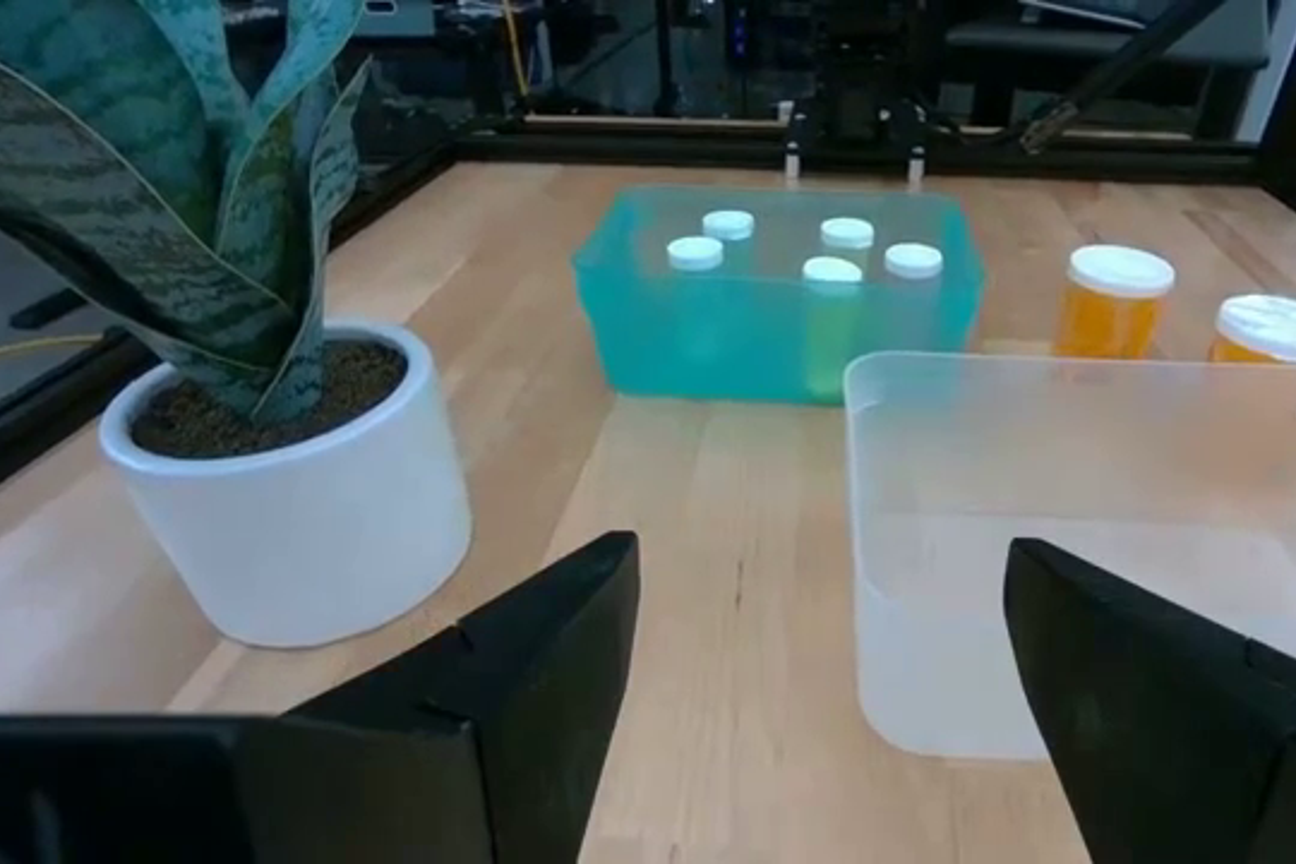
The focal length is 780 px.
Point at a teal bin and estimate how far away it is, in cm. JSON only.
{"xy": [730, 332], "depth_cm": 36.6}
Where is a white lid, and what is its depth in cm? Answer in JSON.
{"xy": [1119, 272], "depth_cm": 35.6}
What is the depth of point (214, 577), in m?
0.246
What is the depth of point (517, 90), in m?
2.195
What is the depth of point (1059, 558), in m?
0.095
